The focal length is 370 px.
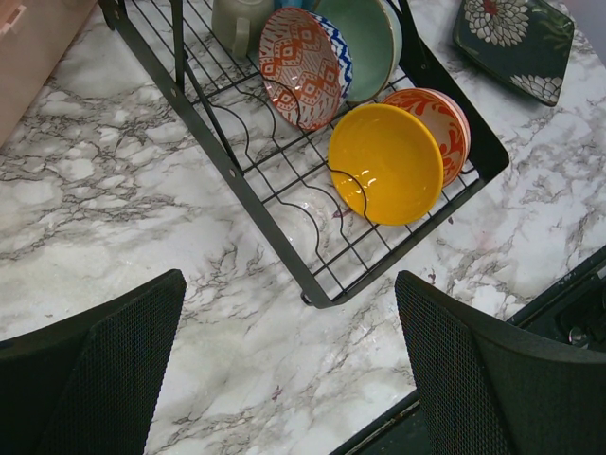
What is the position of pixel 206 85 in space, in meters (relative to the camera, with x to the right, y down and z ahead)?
(-0.111, -0.165, 0.416)

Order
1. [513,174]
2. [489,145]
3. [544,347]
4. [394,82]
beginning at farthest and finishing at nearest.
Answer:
[513,174] > [394,82] > [489,145] > [544,347]

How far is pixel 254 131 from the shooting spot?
1.374 feet

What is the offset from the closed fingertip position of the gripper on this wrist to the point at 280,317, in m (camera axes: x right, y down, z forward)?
(-0.019, 0.068, 0.229)

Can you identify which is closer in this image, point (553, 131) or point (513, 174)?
point (513, 174)

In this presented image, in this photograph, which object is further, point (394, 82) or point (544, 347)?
point (394, 82)

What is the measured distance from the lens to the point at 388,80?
38.1 centimetres

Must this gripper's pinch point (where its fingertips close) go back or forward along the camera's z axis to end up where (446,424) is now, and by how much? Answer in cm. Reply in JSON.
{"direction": "back", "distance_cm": 5.4}

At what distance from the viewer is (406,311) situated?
0.13 m

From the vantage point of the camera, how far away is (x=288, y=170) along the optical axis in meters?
0.42

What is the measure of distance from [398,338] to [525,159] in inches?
12.99

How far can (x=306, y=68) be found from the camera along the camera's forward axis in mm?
409

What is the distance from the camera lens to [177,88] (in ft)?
1.08

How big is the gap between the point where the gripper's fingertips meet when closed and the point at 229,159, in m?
0.20

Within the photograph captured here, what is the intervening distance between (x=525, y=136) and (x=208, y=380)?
0.54m

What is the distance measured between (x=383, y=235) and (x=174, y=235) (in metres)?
0.23

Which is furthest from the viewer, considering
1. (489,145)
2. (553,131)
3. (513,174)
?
(553,131)

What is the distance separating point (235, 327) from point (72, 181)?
21.1 cm

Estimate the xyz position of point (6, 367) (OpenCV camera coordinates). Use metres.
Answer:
(-0.050, 0.022, 0.061)

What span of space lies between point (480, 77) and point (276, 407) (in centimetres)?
52.5

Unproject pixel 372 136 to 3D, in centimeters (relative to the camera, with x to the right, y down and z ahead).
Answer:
(6.7, -9.5, 37.1)

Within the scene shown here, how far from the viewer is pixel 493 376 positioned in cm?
7.2

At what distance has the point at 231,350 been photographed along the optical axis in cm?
35.7

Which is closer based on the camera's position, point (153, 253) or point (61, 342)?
point (61, 342)

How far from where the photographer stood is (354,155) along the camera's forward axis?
395 mm

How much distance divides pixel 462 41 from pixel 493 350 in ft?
1.87

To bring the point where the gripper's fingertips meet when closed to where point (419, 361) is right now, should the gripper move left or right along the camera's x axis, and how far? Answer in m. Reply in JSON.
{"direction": "right", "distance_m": 0.043}
